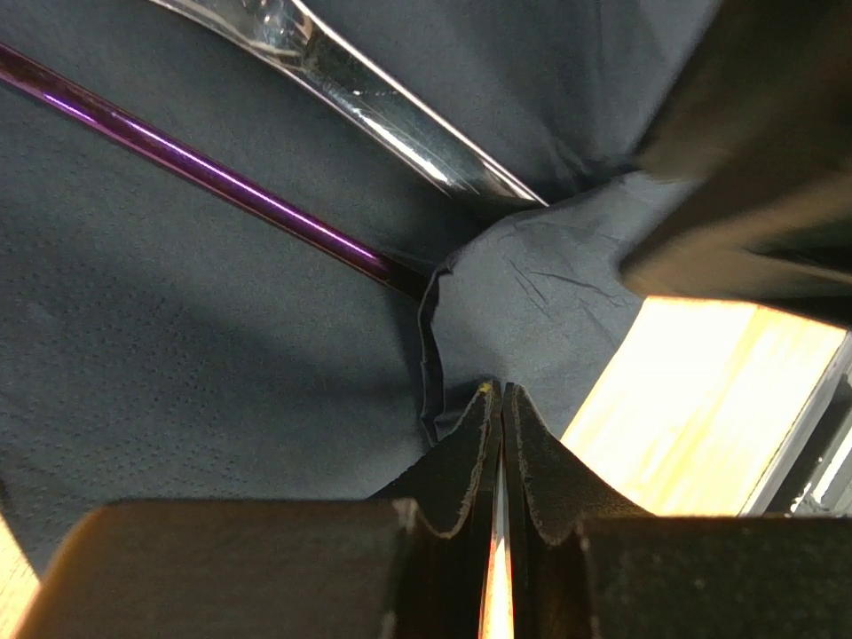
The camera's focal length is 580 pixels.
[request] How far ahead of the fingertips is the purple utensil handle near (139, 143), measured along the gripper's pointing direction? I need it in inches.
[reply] 0.2 in
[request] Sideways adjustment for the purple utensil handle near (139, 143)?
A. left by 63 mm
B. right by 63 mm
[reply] A. left by 63 mm
